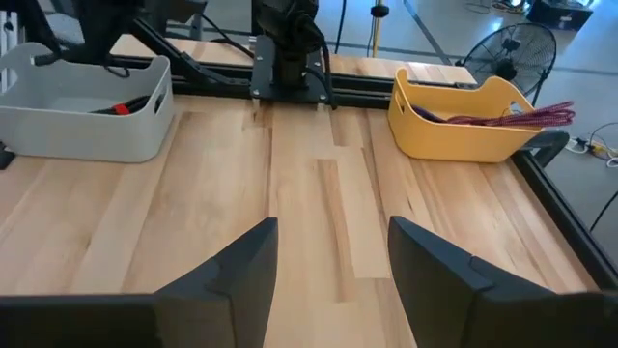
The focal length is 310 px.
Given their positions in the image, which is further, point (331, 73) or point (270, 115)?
point (331, 73)

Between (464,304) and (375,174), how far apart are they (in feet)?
1.244

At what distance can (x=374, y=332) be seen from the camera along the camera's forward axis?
29.5 centimetres

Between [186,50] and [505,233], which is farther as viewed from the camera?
[186,50]

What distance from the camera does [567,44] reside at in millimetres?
3130

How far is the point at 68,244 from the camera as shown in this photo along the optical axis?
1.033ft

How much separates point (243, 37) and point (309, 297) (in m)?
2.350

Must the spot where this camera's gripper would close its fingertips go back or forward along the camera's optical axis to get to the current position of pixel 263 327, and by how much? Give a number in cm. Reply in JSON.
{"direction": "back", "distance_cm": 2.7}

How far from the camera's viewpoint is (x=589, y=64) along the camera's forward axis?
9.476ft

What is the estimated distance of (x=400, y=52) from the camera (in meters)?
2.602

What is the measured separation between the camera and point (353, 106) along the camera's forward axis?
53.5 cm

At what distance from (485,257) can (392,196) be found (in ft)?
0.421

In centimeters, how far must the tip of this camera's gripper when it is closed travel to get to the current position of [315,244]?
24.9

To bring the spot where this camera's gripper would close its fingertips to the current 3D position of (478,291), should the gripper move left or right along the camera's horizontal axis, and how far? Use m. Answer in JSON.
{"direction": "right", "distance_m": 0.023}

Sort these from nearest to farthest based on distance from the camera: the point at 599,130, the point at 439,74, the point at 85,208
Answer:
the point at 85,208
the point at 439,74
the point at 599,130

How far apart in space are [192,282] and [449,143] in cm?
44.3

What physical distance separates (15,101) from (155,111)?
0.182 m

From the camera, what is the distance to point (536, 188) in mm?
449

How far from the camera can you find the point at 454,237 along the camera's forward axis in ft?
1.252

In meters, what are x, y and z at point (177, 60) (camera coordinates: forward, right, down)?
(0.460, -0.191, -0.171)

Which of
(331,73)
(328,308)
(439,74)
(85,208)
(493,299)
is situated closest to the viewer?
(493,299)

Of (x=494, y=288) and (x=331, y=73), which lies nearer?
(x=494, y=288)

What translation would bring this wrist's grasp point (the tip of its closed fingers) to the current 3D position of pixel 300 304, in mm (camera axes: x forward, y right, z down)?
(196, -16, 107)

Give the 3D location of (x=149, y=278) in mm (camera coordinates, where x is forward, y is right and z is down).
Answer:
(302, -153, 100)

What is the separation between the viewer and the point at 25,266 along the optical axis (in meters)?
0.295

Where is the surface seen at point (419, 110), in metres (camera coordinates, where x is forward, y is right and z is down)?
(0.494, 0.180, -0.103)

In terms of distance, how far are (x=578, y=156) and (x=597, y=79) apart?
52.15 inches
